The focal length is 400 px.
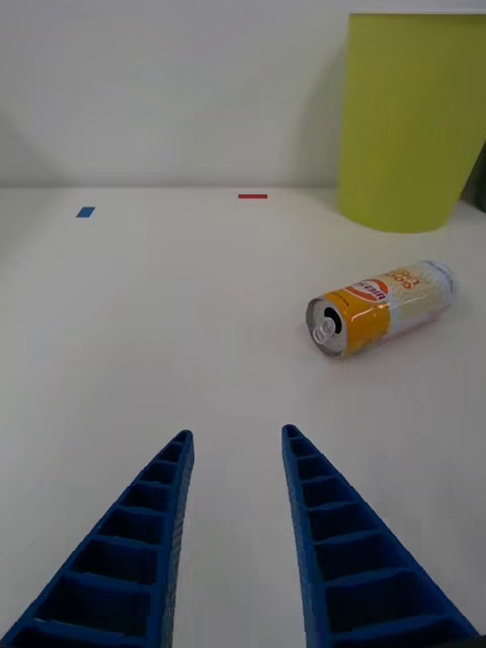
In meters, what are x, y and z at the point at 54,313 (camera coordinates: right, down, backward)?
(-0.178, -0.012, -0.378)

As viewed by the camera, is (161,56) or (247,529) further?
(161,56)

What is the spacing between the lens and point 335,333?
1.044 feet

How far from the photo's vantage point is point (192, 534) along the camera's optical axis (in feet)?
0.718

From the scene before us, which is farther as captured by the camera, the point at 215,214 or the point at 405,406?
the point at 215,214

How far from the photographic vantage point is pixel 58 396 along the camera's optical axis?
29.7 cm

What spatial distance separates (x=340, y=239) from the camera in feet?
1.651

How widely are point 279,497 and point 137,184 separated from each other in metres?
0.559

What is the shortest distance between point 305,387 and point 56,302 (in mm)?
258

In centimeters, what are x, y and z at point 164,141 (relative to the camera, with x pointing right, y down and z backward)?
(-11.7, -28.1, -60.3)

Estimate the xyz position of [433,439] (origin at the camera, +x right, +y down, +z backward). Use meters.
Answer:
(0.130, 0.077, -0.268)

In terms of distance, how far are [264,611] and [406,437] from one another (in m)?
0.142

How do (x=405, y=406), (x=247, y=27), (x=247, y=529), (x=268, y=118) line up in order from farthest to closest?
1. (x=268, y=118)
2. (x=247, y=27)
3. (x=405, y=406)
4. (x=247, y=529)

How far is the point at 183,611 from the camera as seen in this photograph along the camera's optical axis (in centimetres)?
19.1

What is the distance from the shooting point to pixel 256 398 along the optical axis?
0.297 m

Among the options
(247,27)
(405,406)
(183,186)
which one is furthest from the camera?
(183,186)

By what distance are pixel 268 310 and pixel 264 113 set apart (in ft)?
1.164

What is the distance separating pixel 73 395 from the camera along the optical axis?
298 mm

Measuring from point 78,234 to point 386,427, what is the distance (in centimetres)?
43.3

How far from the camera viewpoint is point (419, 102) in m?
0.415

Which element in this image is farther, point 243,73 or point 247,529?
point 243,73

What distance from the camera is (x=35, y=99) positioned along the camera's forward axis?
56.6 cm

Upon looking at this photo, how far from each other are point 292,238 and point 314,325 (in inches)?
7.77
